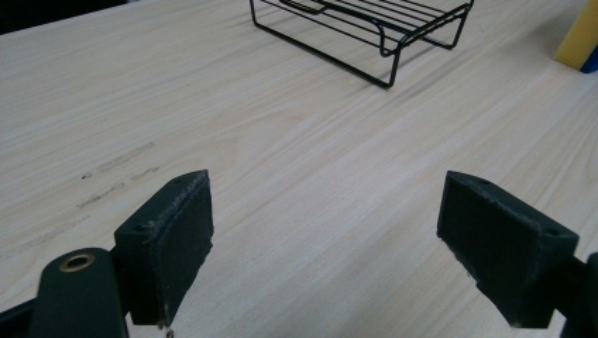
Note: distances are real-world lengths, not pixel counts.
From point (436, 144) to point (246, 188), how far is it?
0.138 metres

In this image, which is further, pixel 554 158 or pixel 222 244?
pixel 554 158

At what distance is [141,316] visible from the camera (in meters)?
0.068

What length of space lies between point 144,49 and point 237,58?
0.355ft

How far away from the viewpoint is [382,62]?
29.7 centimetres

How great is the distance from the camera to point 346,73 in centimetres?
28.6

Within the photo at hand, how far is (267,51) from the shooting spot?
0.319 m

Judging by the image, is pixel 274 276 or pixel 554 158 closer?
pixel 274 276

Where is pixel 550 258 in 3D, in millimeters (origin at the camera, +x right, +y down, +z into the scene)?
(55, 19, 66)

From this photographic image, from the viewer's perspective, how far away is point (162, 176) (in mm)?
207

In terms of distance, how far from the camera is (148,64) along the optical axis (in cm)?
30.8

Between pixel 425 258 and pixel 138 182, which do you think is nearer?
pixel 425 258

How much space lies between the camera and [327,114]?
0.806ft

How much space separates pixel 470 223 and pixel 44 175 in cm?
25.8

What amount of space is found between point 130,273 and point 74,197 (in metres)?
0.173

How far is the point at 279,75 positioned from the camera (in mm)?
286

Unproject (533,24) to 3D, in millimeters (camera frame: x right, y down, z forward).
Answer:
(267, -165, 345)

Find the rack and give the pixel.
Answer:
(367, 27)
